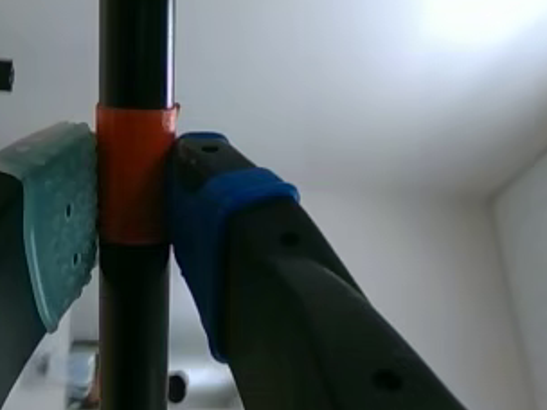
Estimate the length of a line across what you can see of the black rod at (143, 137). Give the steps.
Physical span ≈ 1.2 cm
Edge pixels: (95, 137), (171, 138)
Span in the image = √((171 − 95)² + (138 − 137)²) = 76 px
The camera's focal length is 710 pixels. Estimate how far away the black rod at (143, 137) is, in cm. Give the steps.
Distance from the camera = focal length × physical span ÷ span in the image = 710 × 1.2 ÷ 76 = 11.2 cm
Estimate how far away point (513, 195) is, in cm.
277.9
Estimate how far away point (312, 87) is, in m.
2.12
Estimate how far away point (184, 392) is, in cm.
233.6
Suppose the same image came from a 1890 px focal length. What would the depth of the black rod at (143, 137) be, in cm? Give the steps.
Distance from the camera = focal length × physical span ÷ span in the image = 1890 × 1.2 ÷ 76 = 29.8 cm
